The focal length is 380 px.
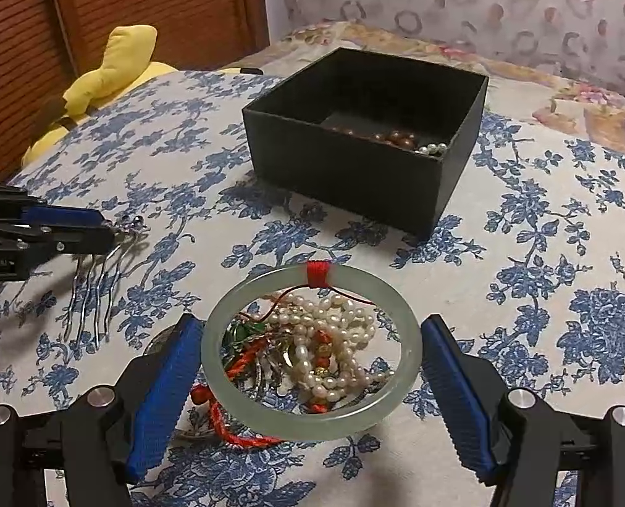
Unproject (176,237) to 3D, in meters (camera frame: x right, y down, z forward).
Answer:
(-0.088, -0.010, 0.235)

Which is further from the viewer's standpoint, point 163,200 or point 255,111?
point 163,200

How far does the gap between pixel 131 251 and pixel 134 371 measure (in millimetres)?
162

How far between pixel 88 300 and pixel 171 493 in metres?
0.13

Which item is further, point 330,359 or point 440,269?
point 440,269

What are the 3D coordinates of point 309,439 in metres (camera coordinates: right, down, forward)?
(-0.001, 0.054, 0.102)

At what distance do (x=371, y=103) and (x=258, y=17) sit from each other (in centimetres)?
147.4

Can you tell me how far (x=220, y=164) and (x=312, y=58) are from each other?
3.350 ft

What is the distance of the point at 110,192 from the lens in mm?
276

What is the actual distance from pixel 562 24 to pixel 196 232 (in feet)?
6.87

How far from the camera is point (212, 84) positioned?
0.40 meters

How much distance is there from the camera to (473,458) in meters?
0.07

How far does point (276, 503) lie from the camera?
12.8cm

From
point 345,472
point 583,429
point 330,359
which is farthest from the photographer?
point 330,359

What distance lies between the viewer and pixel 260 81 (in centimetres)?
38.6

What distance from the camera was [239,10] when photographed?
1187 mm

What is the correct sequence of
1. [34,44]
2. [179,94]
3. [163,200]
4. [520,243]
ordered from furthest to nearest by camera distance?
1. [34,44]
2. [179,94]
3. [163,200]
4. [520,243]

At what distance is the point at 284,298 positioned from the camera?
18.9cm

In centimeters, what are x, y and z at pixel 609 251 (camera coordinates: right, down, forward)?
(19.0, 0.3, 19.0)

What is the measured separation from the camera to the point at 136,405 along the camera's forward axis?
7.5 centimetres

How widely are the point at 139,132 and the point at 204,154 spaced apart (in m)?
0.10

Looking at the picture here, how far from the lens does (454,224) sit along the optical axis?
22.1 centimetres
